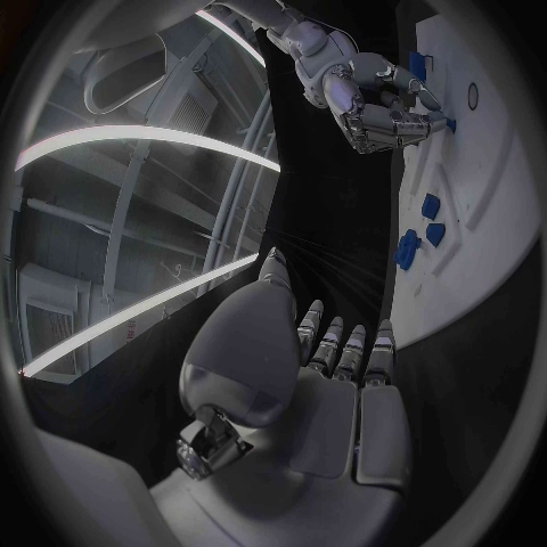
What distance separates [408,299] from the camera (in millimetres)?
164

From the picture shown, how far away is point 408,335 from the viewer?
0.447ft

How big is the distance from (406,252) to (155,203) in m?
2.404

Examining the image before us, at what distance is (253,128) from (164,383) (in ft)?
9.250

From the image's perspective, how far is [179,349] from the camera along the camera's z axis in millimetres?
712

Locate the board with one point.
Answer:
(483, 244)

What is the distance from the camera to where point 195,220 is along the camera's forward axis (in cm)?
215.5

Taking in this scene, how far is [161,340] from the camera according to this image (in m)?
0.721

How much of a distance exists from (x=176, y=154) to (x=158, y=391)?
219.1 centimetres

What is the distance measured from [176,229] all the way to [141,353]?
177.2cm

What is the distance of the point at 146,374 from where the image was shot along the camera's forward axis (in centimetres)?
54.8

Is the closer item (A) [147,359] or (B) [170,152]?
(A) [147,359]

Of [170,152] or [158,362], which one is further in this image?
[170,152]

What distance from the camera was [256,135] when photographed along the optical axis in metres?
2.178

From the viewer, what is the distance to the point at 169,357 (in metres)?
0.657

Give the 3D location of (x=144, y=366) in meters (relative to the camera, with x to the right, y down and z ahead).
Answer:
(-0.678, 0.383, 0.572)

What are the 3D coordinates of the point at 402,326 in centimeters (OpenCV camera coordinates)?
(17.1, 5.6, 16.0)
